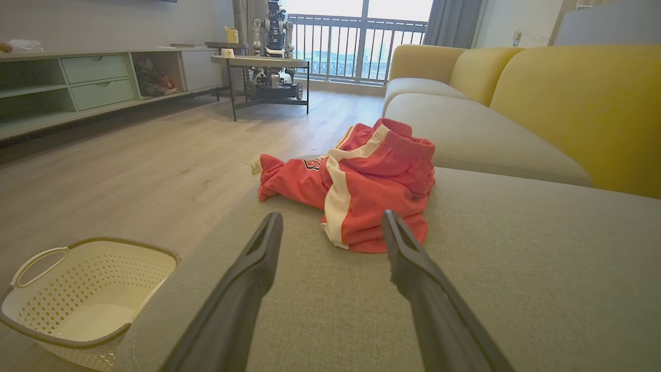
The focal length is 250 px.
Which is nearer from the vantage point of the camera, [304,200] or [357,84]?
[304,200]

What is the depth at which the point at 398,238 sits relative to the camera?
87 mm

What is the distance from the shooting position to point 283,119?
2.253 metres

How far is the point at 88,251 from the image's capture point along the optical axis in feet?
1.915

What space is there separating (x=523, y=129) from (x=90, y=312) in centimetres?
147.8

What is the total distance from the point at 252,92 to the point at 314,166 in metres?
2.816

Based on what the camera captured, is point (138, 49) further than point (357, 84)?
No

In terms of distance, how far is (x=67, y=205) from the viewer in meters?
0.958

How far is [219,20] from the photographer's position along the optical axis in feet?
9.780

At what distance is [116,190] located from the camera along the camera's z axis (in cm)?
108.5

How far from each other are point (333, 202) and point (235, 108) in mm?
2268

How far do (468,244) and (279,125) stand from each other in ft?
6.505

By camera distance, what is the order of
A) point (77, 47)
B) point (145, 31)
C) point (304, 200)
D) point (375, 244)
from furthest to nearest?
point (145, 31)
point (77, 47)
point (304, 200)
point (375, 244)

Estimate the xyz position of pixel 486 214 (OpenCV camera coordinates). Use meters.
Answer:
(0.220, 0.024, 0.354)

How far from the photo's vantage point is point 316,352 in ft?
0.660

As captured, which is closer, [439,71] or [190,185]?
[190,185]

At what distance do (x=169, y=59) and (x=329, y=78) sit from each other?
8.033 feet

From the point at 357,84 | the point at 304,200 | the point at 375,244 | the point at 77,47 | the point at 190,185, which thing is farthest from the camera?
the point at 357,84

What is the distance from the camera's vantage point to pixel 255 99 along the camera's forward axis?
108.61 inches

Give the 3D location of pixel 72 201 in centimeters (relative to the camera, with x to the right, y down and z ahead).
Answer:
(-106.5, 1.7, 99.0)

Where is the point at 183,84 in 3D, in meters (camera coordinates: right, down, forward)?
(-1.316, -0.997, 2.201)

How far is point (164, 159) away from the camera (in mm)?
1387

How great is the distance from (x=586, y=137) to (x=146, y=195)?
1.637 meters
